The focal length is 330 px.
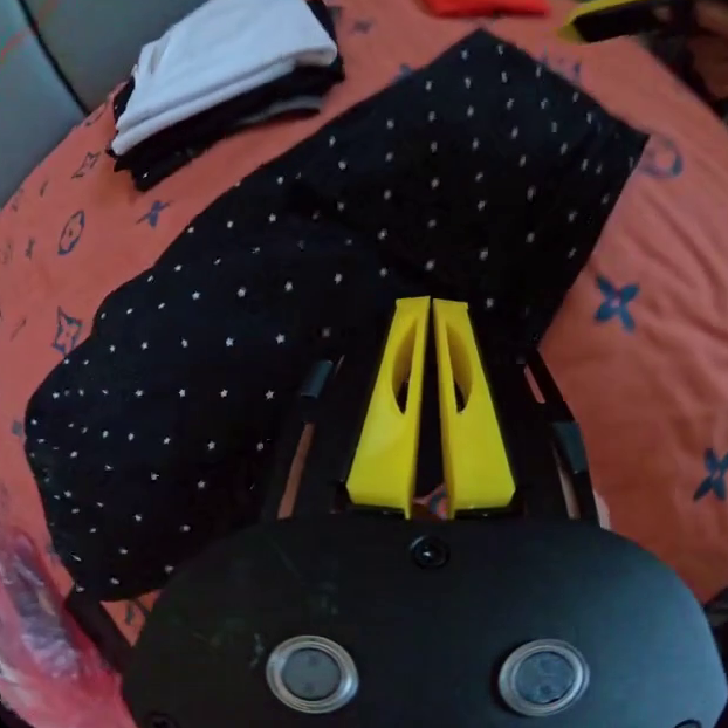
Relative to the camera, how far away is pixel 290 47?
0.226 m

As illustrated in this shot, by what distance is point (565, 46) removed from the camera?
8.41 inches

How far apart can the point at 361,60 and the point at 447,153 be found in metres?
0.212

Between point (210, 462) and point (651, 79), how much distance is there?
0.592 meters

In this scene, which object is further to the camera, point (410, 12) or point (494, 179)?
point (410, 12)

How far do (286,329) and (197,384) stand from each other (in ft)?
0.253

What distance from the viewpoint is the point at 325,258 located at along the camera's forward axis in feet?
0.733

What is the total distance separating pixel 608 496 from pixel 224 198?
36.8 cm

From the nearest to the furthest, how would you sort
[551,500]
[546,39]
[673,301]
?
1. [551,500]
2. [673,301]
3. [546,39]

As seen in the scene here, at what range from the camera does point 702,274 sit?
0.525 feet

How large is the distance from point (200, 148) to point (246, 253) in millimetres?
183

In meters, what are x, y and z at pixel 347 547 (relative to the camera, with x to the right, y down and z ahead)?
(-0.004, 0.033, 0.055)

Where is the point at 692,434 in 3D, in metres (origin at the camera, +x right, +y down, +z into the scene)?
(0.221, 0.065, 0.154)

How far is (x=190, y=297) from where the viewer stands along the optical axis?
0.763 feet

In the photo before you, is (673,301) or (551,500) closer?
(551,500)

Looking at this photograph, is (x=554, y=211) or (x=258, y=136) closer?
(x=554, y=211)

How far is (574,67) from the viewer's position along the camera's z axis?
20.8cm

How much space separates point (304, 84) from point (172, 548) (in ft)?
1.386

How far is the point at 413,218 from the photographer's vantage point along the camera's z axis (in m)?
0.213

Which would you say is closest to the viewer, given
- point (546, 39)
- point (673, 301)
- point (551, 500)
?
point (551, 500)

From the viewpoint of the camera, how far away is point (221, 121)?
0.266 m

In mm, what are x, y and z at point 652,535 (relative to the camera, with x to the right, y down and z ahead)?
(184, 131, 154)

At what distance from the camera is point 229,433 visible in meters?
0.221
